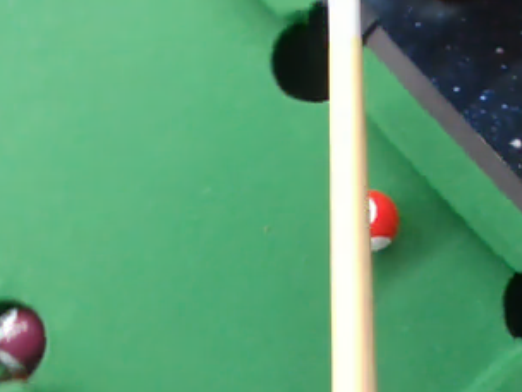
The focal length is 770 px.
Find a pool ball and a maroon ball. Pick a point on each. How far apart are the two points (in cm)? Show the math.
Pool ball: pixel (385, 214), depth ~ 31.8 cm
Maroon ball: pixel (18, 327), depth ~ 31.9 cm
Gap across the image ~ 15.8 cm
Depth gap = 31.9 - 31.8 = 0.1 cm
Distance = sqrt(gap across the image**2 + depth gap**2) = sqrt(15.8**2 + 0.1**2) = 15.8 cm
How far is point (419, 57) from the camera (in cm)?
38.1
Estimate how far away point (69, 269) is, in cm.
32.2
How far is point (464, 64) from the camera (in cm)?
38.2
